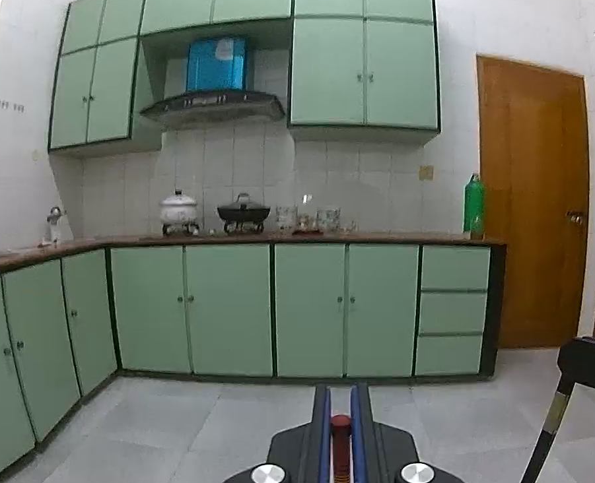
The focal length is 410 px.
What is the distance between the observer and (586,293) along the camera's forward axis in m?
2.35

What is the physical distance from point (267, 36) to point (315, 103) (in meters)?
0.63

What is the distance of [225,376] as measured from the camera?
6.904 feet

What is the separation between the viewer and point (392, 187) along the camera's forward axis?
8.004 ft

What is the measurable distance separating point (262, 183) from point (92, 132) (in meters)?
1.11

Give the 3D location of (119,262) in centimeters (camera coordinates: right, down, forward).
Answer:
(-98.3, 9.5, 207.7)

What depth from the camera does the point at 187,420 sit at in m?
1.65

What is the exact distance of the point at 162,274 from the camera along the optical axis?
6.753ft

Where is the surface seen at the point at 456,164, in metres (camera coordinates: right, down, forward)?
(0.989, -0.506, 2.391)

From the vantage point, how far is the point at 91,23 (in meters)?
2.08

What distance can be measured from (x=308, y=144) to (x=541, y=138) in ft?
5.12

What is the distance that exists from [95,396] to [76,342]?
34.7 centimetres

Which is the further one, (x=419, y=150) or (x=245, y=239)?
(x=419, y=150)

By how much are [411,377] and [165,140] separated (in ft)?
6.92

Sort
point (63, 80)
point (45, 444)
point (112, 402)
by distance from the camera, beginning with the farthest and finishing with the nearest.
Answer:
point (63, 80)
point (112, 402)
point (45, 444)

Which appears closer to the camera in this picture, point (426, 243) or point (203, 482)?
point (203, 482)

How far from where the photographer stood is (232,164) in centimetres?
251.5

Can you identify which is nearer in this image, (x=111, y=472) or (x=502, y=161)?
(x=111, y=472)

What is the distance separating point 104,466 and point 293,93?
191.5 cm

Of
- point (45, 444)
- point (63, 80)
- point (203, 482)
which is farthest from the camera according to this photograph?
point (63, 80)

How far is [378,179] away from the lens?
2.44 m

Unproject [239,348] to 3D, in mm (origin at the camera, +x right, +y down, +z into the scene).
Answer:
(-310, 554, 2054)

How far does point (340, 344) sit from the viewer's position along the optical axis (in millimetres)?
2002
